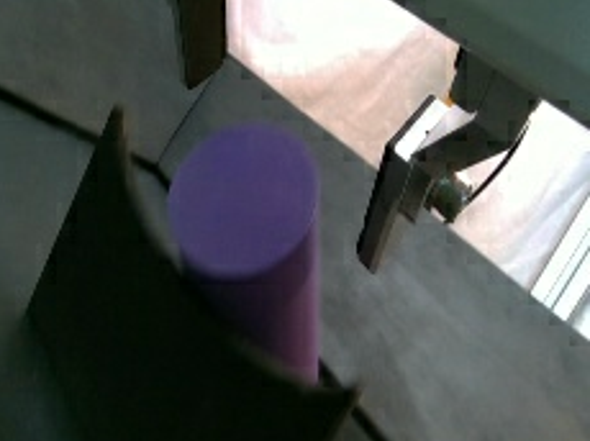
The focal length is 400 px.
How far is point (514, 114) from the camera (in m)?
0.08
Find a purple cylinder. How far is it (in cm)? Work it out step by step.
Position in the image: (244, 206)
Edge pixels: (180, 252), (316, 252)
Size in the image = 316 − 180 = 136 px
True size ≈ 4.3 cm
Distance = focal length × true size / size in the image = 400 × 4.3 / 136 = 12.6 cm
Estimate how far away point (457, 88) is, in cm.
9.2
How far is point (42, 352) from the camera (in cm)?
15.5
